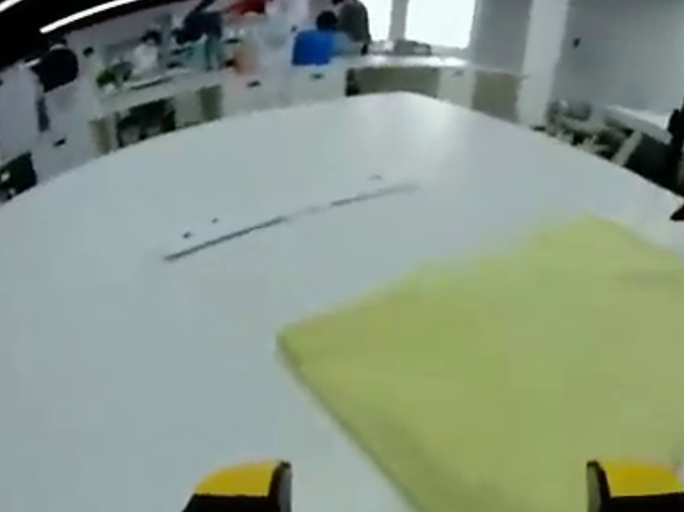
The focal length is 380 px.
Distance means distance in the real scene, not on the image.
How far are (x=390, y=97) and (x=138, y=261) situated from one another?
0.850 meters

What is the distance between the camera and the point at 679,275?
26.9cm

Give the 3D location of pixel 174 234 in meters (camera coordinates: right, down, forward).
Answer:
(-0.178, -0.027, 0.372)

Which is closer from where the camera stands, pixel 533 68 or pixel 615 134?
pixel 615 134

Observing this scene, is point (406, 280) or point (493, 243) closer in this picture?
point (406, 280)

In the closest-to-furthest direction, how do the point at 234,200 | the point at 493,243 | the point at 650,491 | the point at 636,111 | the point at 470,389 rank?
1. the point at 650,491
2. the point at 470,389
3. the point at 493,243
4. the point at 234,200
5. the point at 636,111

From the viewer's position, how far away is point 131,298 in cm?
29.0

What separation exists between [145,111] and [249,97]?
119.09 inches

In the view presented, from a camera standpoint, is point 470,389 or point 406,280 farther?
point 406,280

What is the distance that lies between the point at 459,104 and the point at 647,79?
7.615 ft

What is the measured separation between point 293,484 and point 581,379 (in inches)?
6.93

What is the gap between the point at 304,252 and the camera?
326mm

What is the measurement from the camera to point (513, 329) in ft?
0.746

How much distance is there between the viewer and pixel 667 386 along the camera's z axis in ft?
0.553

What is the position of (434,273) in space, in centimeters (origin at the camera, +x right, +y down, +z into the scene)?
(7.1, 1.3, 28.6)

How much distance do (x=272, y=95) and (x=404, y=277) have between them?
213.7cm

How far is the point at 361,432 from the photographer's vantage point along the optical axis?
0.176 meters

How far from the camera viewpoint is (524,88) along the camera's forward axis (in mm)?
3440

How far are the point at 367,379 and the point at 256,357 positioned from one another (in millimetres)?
73

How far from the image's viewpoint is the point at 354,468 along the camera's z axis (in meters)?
0.162

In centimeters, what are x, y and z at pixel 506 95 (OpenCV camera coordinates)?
(159.5, -174.2, 345.3)

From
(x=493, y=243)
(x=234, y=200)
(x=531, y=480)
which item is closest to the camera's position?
(x=531, y=480)

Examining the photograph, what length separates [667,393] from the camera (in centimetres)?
16.4
